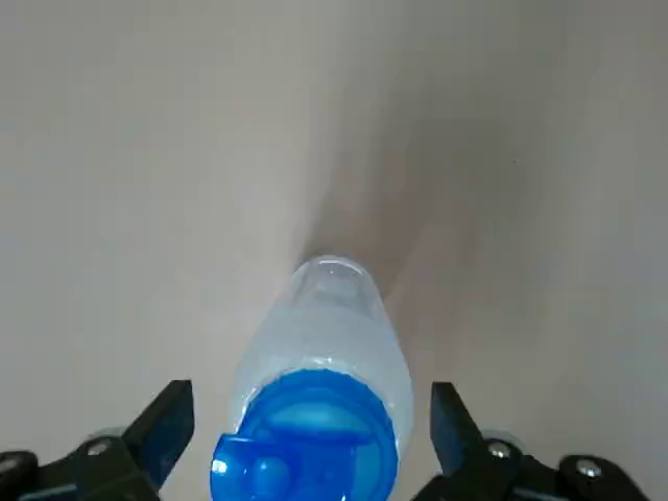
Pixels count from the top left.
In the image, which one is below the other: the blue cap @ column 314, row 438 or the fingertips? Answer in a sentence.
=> In the image, the blue cap @ column 314, row 438 is below the fingertips.
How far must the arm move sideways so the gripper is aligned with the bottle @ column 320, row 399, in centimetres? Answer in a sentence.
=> The lateral offset of the bottle @ column 320, row 399 from the gripper fingertips is 0.3 centimetres right.
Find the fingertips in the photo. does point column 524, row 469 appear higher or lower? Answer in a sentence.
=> In the photo, point column 524, row 469 appears lower than the fingertips.
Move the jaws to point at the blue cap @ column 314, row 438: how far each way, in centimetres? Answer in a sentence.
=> In the plane perpendicular to the gripper's axis, the tool must move to align with the blue cap @ column 314, row 438 by 0.1 centimetres right and 0.9 centimetres down.
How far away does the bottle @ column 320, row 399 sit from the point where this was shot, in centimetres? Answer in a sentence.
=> The range from the camera to the bottle @ column 320, row 399 is 14.3 centimetres.
